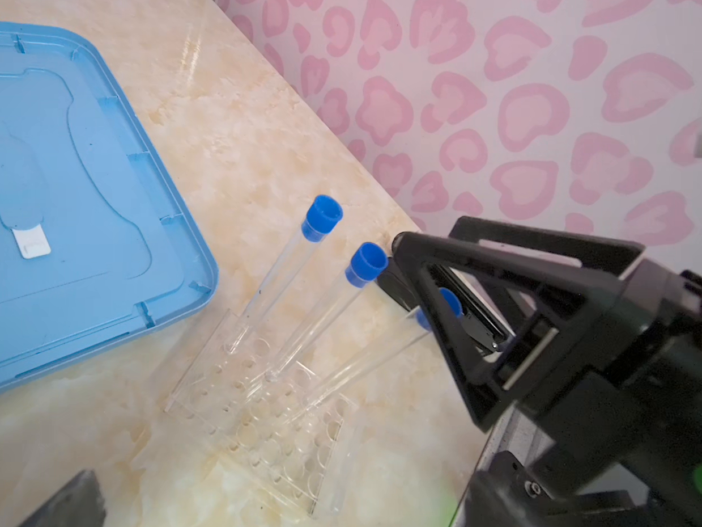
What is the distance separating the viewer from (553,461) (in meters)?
0.146

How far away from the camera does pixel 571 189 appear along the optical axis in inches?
19.77

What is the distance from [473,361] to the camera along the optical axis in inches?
6.50

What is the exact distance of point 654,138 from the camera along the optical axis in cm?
45.1

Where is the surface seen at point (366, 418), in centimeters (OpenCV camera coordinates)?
(1.0, 12.6, 33.5)

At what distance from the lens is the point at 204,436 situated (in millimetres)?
251

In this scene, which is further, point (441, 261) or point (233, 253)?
point (233, 253)

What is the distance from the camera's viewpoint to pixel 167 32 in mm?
479

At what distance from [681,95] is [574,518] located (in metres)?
0.387

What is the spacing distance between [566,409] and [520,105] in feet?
1.421

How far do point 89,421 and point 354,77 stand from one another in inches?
20.98

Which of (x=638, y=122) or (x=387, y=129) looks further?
(x=387, y=129)

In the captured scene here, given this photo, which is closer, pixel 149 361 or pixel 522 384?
pixel 522 384

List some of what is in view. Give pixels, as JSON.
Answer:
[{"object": "clear rack", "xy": [267, 424]}]

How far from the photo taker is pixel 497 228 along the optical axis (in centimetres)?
21.8

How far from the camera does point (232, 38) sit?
0.556m

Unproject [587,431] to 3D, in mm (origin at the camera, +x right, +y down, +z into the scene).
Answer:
(75, 51, 139)

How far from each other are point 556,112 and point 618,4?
9.6 cm
